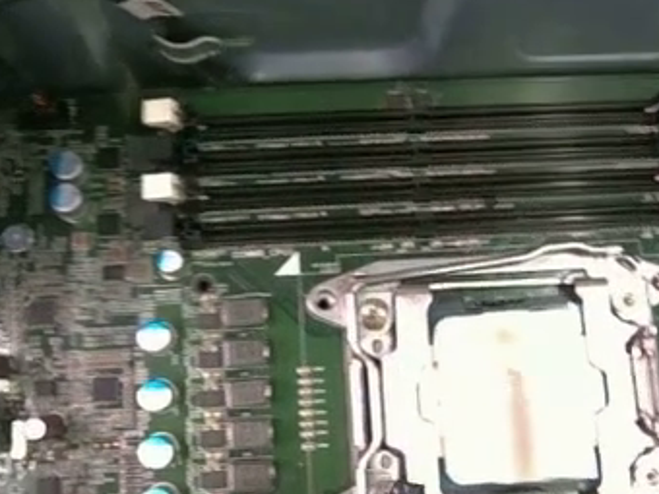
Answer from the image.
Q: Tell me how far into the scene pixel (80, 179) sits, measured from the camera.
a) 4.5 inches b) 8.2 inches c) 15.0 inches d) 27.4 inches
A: b) 8.2 inches
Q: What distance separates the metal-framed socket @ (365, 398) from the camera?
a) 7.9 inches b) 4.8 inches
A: a) 7.9 inches
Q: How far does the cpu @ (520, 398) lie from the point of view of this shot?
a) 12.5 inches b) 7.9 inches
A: b) 7.9 inches
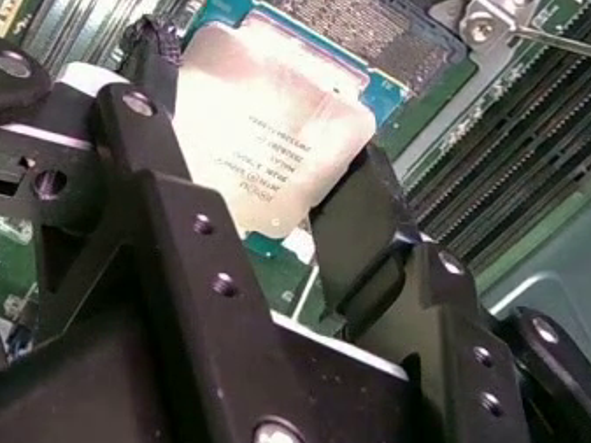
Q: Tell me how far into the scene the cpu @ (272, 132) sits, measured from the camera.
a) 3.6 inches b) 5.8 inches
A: b) 5.8 inches
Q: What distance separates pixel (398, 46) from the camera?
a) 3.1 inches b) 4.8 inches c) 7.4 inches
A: c) 7.4 inches
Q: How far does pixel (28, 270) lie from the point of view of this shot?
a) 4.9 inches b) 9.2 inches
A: b) 9.2 inches
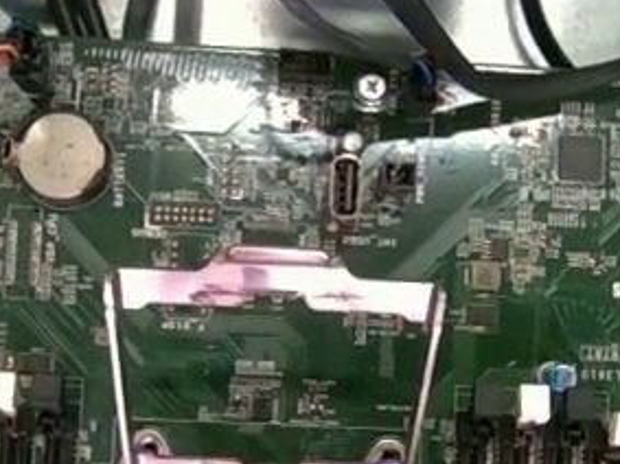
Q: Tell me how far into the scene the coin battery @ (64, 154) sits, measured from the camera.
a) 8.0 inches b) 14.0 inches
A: a) 8.0 inches
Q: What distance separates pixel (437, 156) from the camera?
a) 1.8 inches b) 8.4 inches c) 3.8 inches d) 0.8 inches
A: b) 8.4 inches
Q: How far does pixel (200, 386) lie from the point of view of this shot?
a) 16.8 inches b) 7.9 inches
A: b) 7.9 inches
